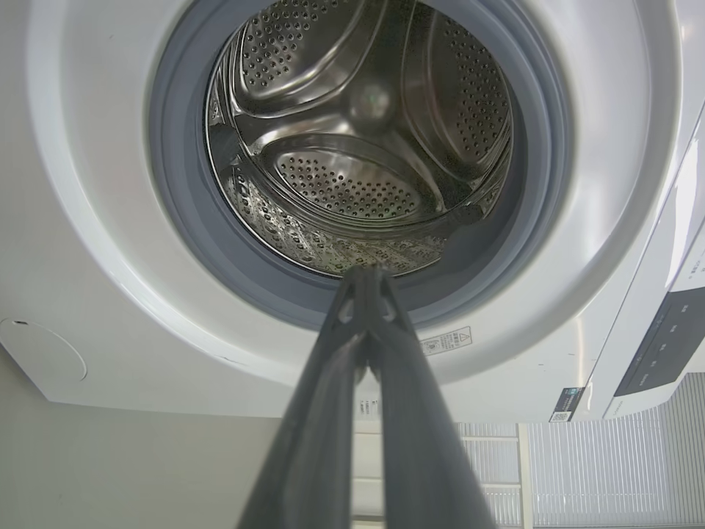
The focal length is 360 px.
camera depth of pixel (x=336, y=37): 579 mm
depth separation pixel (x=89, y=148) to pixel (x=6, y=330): 125 mm
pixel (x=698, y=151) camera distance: 245 mm
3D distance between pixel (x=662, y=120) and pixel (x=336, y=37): 500 mm
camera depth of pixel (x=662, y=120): 237 mm
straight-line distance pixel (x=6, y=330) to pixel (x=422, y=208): 657 mm
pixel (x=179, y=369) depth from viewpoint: 435 mm
